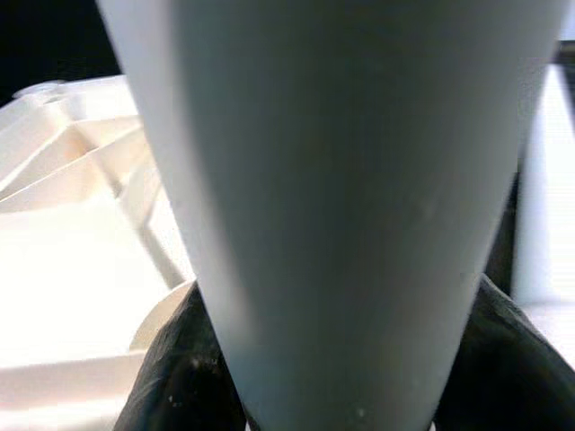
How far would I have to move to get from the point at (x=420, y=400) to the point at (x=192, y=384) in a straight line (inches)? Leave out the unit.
1.5
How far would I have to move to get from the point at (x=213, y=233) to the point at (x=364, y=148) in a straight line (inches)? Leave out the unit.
1.1
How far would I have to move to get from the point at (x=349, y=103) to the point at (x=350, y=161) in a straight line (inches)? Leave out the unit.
0.3
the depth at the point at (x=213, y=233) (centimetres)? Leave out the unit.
5.8
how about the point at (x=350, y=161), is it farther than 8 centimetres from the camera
no
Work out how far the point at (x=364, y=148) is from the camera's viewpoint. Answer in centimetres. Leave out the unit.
4.7
